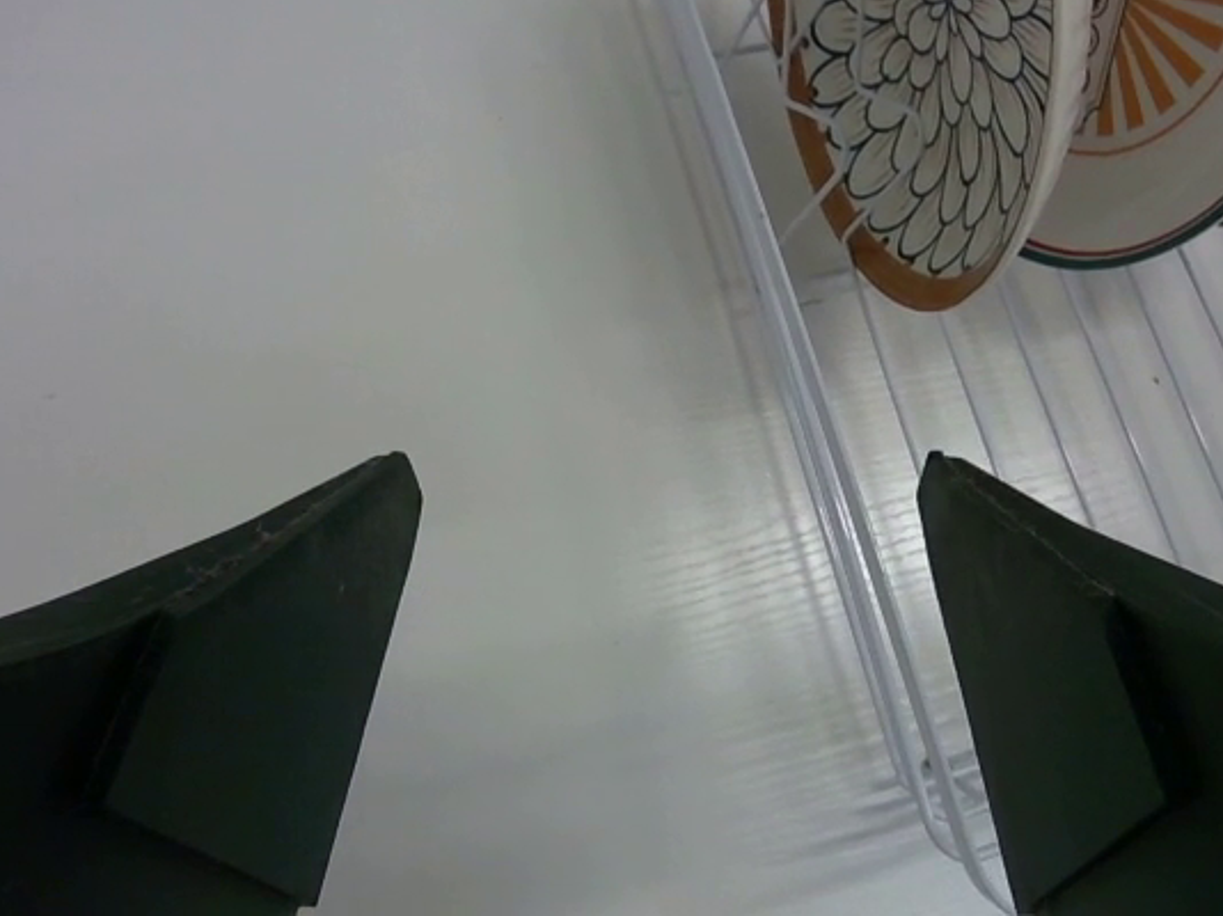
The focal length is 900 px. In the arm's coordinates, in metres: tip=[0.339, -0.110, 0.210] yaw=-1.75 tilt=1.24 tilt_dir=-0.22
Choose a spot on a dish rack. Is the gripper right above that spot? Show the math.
Dish rack: pixel (1212, 401)
Spot straight below the gripper: (620, 611)
Offset right in the image ≈ 0.258 m
Offset up in the image ≈ 0.089 m
Image right, in the arm's axes = (cos(yaw), sin(yaw)) = (cos(-1.75), sin(-1.75)) = (-0.178, -0.984)
Image up, in the arm's axes = (-sin(yaw), cos(yaw)) = (0.984, -0.178)
Move = offset right × image right + offset up × image up = 0.258 × (-0.178, -0.984) + 0.089 × (0.984, -0.178) = (0.042, -0.270) m
Target = tip + move = (0.339, -0.110) + (0.042, -0.270) = (0.381, -0.380) m
Length of the move = √(0.042² + (-0.270)²) = 0.273 m
Lined up (within 0.02 m)? 0.273 ≥ 0.02, so no
